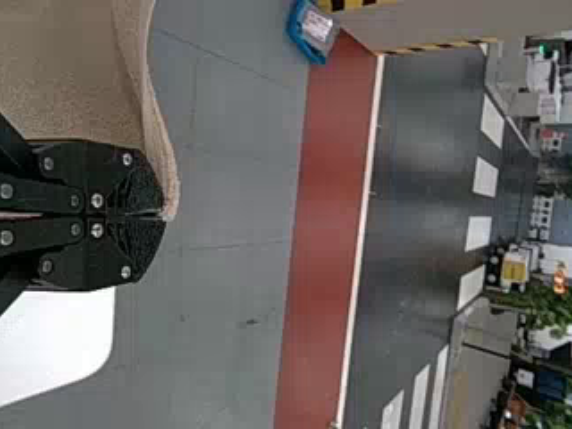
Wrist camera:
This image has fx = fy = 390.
[request] From this vantage point, how far off is pixel [222, 317]? Tell me briefly.
[reply] Pixel [222, 317] appears at a camera distance of 186 centimetres.
[request] Tell me how far into the scene pixel [290, 229] sits, measured from the camera. Tell me briefly.
[reply] Measured from the camera, pixel [290, 229] is 222 centimetres away.
[request] How far are pixel [302, 276] and pixel [274, 147] from each other? Answer in a sentence.
[reply] The direct distance between pixel [302, 276] and pixel [274, 147] works out to 83 centimetres.
[request] Please compare pixel [274, 147] and pixel [315, 213] and say which is nearer to the camera. Answer in a sentence.
[reply] In this photo, of pixel [274, 147] and pixel [315, 213], the one closer to the camera is pixel [274, 147].
[request] whats closer to the camera pixel [302, 276] or pixel [504, 294]
Answer in a sentence.
[reply] Of pixel [302, 276] and pixel [504, 294], the camera is closer to pixel [302, 276].
[request] Please report the distance between the lens and pixel [295, 138]. Tell me briefly.
[reply] Along the camera's viewing axis, pixel [295, 138] is 215 centimetres out.
